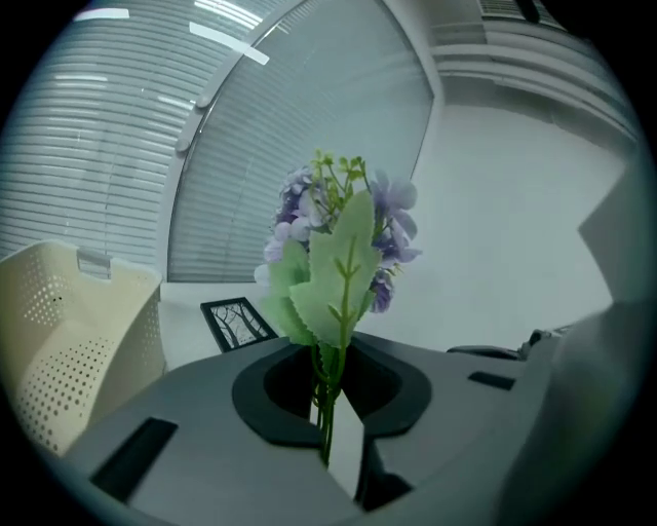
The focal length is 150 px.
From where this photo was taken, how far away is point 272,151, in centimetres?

Approximately 35.9 centimetres.

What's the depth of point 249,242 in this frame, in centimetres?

Approximately 43.2 centimetres.

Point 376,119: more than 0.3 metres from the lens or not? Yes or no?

Yes.

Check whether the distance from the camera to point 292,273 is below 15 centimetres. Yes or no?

Yes.

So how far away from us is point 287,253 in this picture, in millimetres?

Approximately 95 millimetres.

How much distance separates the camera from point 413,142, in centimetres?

Approximately 78.1 centimetres.

